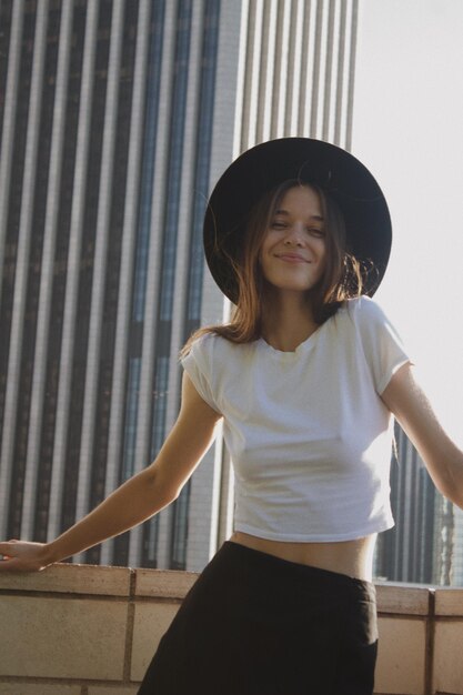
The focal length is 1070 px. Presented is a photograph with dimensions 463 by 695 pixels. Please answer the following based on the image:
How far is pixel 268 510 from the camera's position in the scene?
2449 mm

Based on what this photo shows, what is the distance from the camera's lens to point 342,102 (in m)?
62.1

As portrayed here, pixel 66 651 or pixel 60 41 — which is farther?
pixel 60 41

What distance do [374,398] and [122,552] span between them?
166ft

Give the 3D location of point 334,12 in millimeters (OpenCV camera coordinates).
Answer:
(6054, -19628, 62750)

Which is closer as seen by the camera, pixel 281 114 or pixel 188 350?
pixel 188 350

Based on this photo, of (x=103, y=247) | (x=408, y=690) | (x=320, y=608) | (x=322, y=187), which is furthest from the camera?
(x=103, y=247)

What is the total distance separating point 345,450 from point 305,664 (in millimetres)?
477

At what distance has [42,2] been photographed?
57625mm

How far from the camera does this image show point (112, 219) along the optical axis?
179 feet

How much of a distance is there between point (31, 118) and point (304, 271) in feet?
183

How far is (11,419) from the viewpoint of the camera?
53.8 meters

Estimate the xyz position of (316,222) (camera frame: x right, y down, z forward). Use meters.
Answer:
(0.22, -0.32, 2.71)

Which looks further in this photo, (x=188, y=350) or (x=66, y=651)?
(x=66, y=651)

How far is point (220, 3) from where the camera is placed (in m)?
55.2

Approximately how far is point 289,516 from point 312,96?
59187 mm

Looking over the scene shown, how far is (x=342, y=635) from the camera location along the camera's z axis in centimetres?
232

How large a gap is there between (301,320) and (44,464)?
5168 cm

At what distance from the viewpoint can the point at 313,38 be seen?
198 feet

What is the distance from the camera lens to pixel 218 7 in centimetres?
5525

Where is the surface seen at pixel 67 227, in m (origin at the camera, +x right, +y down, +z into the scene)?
(-8.48, -6.22, 55.25)

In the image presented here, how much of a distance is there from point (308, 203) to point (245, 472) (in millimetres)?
709

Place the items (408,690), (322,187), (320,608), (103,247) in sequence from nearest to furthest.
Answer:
(320,608) < (322,187) < (408,690) < (103,247)
